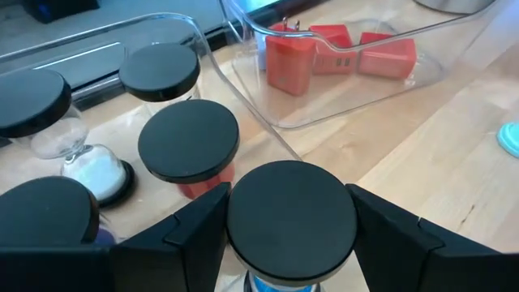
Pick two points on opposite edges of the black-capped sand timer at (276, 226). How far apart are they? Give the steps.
Real span ≈ 4.3 cm
Endpoints: (227, 226), (357, 226)
Span in the image = 357 − 227 = 130 px
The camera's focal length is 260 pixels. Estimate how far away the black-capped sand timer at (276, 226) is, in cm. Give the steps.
Distance = focal length × real span / span in the image = 260 × 4.3 / 130 = 8.6 cm
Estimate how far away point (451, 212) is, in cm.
20.4
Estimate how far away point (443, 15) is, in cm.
38.5
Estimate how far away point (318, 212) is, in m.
0.089
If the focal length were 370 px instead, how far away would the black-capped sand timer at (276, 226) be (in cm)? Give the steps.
Distance = focal length × real span / span in the image = 370 × 4.3 / 130 = 12.2 cm
